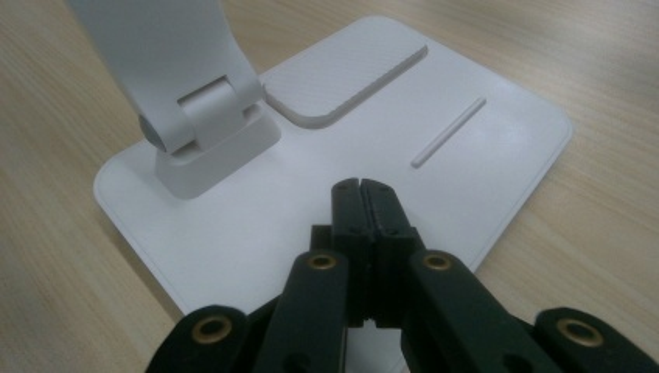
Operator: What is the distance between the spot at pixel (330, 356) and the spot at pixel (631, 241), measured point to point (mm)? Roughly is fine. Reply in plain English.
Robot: About 145 mm, straight-line.
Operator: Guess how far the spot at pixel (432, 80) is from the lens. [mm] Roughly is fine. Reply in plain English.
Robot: It's about 163 mm away.
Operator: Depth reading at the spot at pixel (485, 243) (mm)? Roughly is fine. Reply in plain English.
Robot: It's about 116 mm away.
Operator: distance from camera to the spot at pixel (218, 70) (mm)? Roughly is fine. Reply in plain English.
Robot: I'd say 108 mm.
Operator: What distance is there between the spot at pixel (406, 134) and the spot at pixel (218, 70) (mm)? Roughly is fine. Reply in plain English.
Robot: Looks like 77 mm.
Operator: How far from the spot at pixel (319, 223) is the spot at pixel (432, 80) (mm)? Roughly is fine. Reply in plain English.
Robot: Around 96 mm.
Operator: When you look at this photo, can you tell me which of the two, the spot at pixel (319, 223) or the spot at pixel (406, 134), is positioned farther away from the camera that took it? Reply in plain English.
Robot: I'd go with the spot at pixel (406, 134).
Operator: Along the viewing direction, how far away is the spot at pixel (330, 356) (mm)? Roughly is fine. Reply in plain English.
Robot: That's 47 mm.
